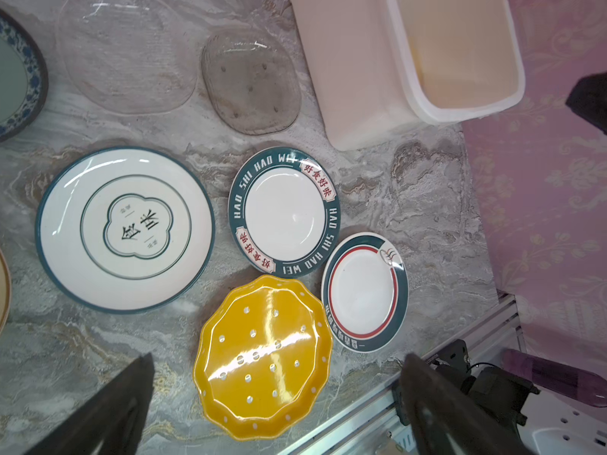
[request] Would tapping the white plastic bin at pixel (410, 63) from the right move it closer to the middle of the image?
[reply] Yes
[request] Sliding the camera sideways to centre the white plastic bin at pixel (410, 63), which way should it move, right or left?
[reply] Right
